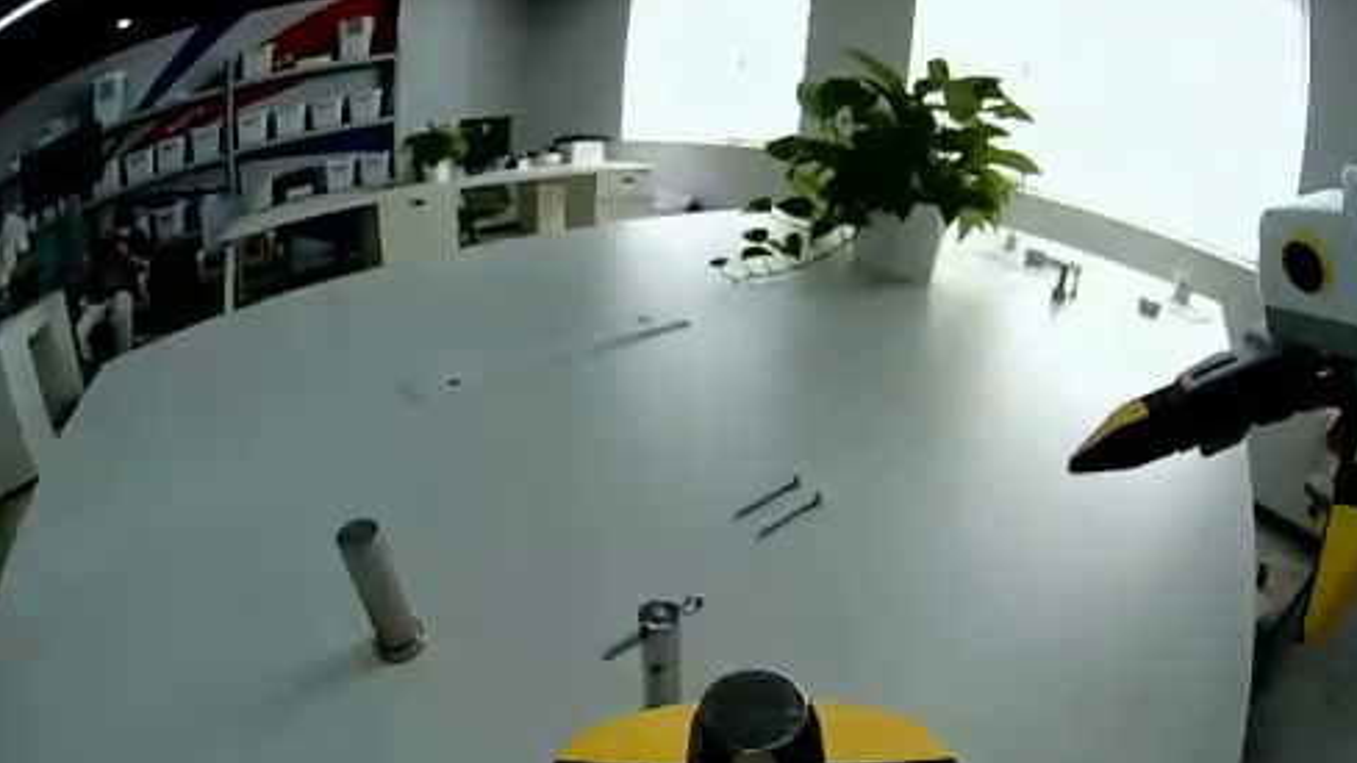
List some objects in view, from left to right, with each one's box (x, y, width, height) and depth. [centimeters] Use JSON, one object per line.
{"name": "white desk", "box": [219, 161, 436, 153], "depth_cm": 236.2}
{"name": "white storage bin", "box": [339, 17, 36, 44], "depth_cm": 318.0}
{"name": "white storage bin", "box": [358, 153, 33, 36], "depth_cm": 384.4}
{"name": "green potted plant", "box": [405, 122, 61, 61], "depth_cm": 263.2}
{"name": "green potted plant", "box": [741, 50, 297, 233], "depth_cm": 74.5}

